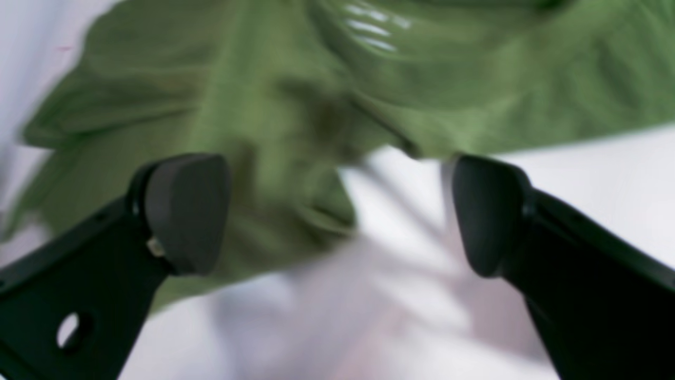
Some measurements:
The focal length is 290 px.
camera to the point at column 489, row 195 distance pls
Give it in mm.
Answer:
74 mm
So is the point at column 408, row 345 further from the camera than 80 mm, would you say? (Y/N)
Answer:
Y
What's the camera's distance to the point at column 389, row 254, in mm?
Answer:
152 mm
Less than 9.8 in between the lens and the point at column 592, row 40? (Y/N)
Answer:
Y
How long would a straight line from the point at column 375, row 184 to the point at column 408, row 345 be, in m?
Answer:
0.082 m
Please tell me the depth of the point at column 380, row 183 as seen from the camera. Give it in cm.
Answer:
15.8 cm
